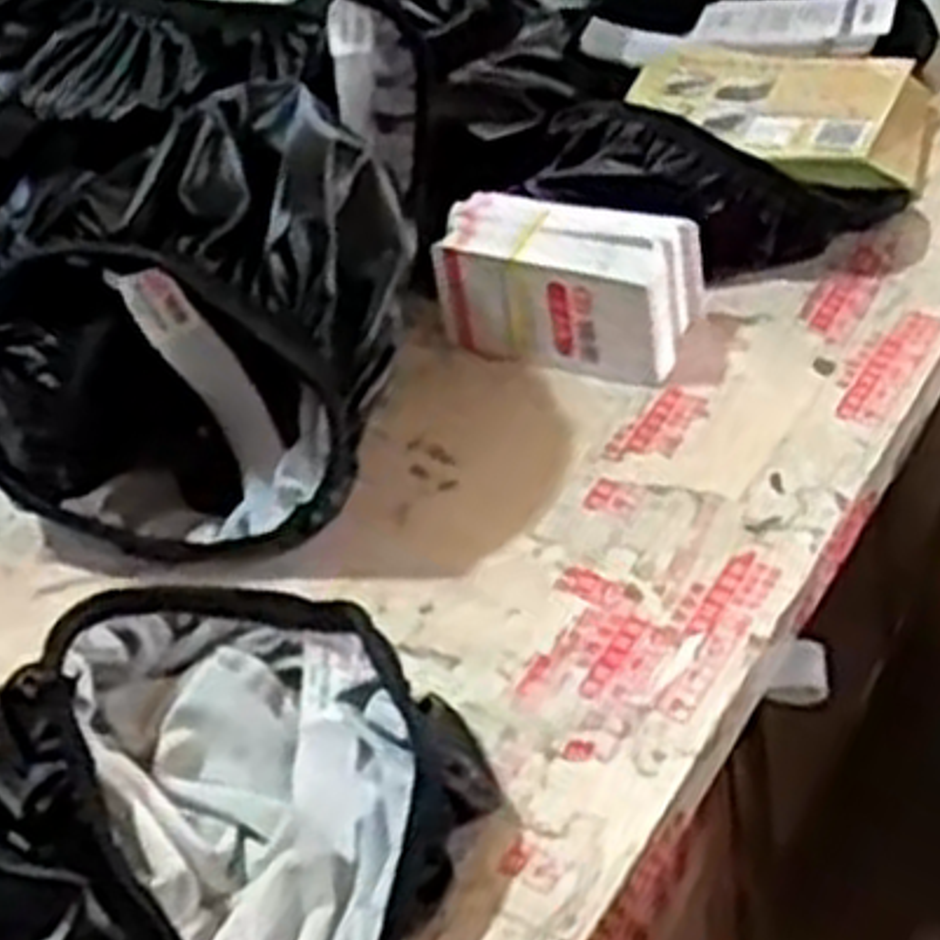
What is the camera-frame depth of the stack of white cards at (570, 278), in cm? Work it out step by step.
Edges: (433, 270), (702, 309)
Real span parallel to the image plane ~ 12.1 cm
Apparent span = sqrt((702 - 433)**2 + (309 - 270)**2) = 272 px
Focal length ~ 1700 px
Distance from the camera = focal length * real span / apparent span = 1700 * 12.1 / 272 = 75.6 cm
